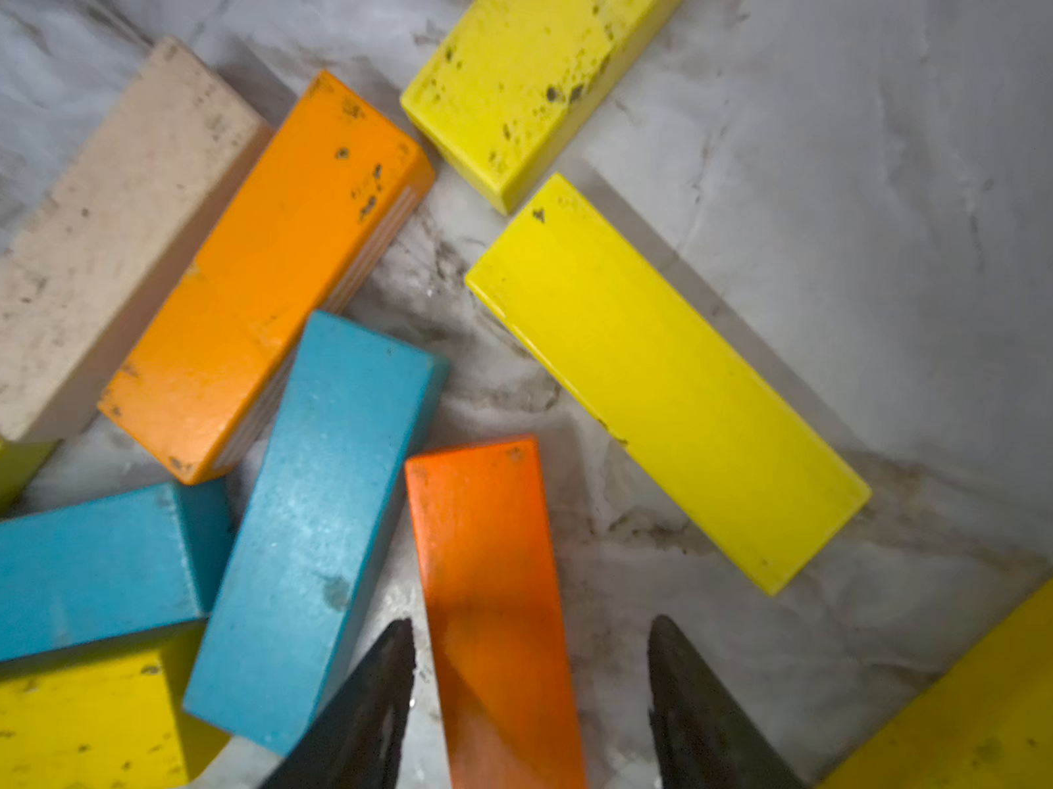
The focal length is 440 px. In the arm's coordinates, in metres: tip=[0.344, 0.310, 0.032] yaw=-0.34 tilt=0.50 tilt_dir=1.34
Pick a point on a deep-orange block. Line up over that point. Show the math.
Deep-orange block: pixel (491, 581)
Where the gripper would land: (535, 644)
Offset right in the image ≈ -0.009 m
Offset up in the image ≈ 0.014 m
Image right, in the arm's axes = (cos(yaw), sin(yaw)) = (cos(-0.34), sin(-0.34)) = (0.943, -0.333)
Image up, in the arm's axes = (-sin(yaw), cos(yaw)) = (0.333, 0.943)
Move = offset right * image right + offset up * image up = -0.009 * (0.943, -0.333) + 0.014 * (0.333, 0.943) = (-0.004, 0.016) m
Target = tip + move = (0.344, 0.310) + (-0.004, 0.016) = (0.340, 0.326) m
Length of the move = sqrt((-0.004)^2 + 0.016^2) = 0.016 m
Already lined up (within 0.02 m)? 0.016 < 0.02, so yes
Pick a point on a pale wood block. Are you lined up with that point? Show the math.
Pale wood block: pixel (93, 240)
Where the gripper would land: (535, 644)
Offset right in the image ≈ -0.097 m
Offset up in the image ≈ 0.080 m
Image right, in the arm's axes = (cos(yaw), sin(yaw)) = (cos(-0.34), sin(-0.34)) = (0.943, -0.333)
Image up, in the arm's axes = (-sin(yaw), cos(yaw)) = (0.333, 0.943)
Move = offset right * image right + offset up * image up = -0.097 * (0.943, -0.333) + 0.080 * (0.333, 0.943) = (-0.065, 0.108) m
Target = tip + move = (0.344, 0.310) + (-0.065, 0.108) = (0.279, 0.418) m
Length of the move = sqrt((-0.065)^2 + 0.108^2) = 0.126 m
Lined up (within 0.02 m)? 0.126 >= 0.02, so no
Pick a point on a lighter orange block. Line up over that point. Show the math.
Lighter orange block: pixel (265, 274)
Where the gripper would land: (535, 644)
Offset right in the image ≈ -0.058 m
Offset up in the image ≈ 0.073 m
Image right, in the arm's axes = (cos(yaw), sin(yaw)) = (cos(-0.34), sin(-0.34)) = (0.943, -0.333)
Image up, in the arm's axes = (-sin(yaw), cos(yaw)) = (0.333, 0.943)
Move = offset right * image right + offset up * image up = -0.058 * (0.943, -0.333) + 0.073 * (0.333, 0.943) = (-0.030, 0.088) m
Target = tip + move = (0.344, 0.310) + (-0.030, 0.088) = (0.314, 0.398) m
Length of the move = sqrt((-0.030)^2 + 0.088^2) = 0.093 m
Already lined up (within 0.02 m)? 0.093 >= 0.02, so no
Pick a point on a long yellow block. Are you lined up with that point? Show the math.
Long yellow block: pixel (661, 382)
Where the gripper would land: (535, 644)
Offset right in the image ≈ 0.026 m
Offset up in the image ≈ 0.052 m
Image right, in the arm's axes = (cos(yaw), sin(yaw)) = (cos(-0.34), sin(-0.34)) = (0.943, -0.333)
Image up, in the arm's axes = (-sin(yaw), cos(yaw)) = (0.333, 0.943)
Move = offset right * image right + offset up * image up = 0.026 * (0.943, -0.333) + 0.052 * (0.333, 0.943) = (0.042, 0.040) m
Target = tip + move = (0.344, 0.310) + (0.042, 0.040) = (0.386, 0.350) m
Length of the move = sqrt(0.042^2 + 0.040^2) = 0.058 m
Lined up (within 0.02 m)? 0.058 >= 0.02, so no
